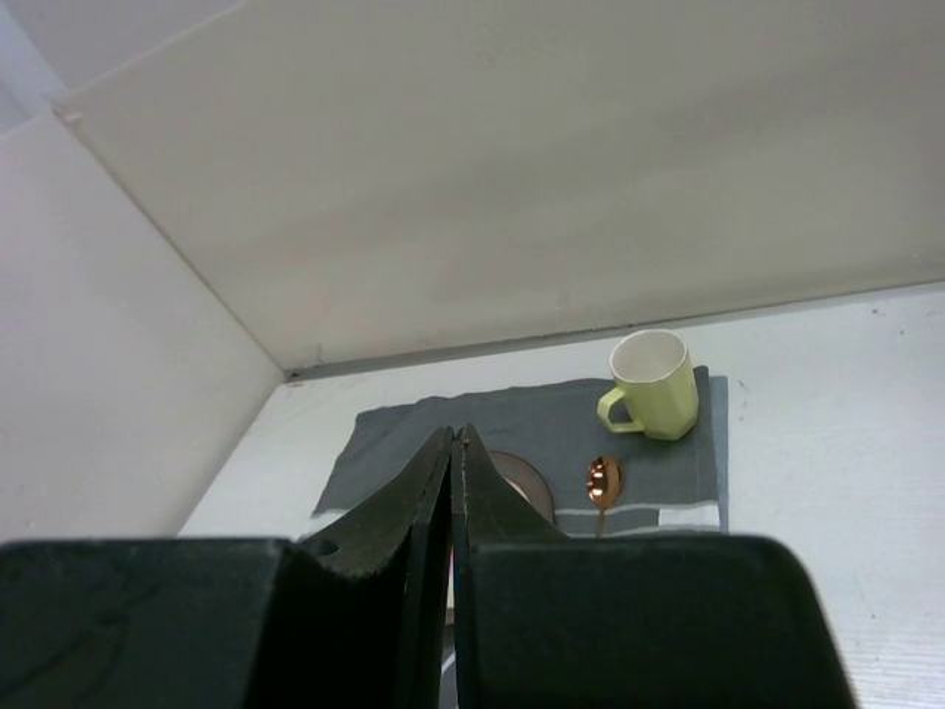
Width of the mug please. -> approximately 93 mm
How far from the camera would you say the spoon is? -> approximately 636 mm
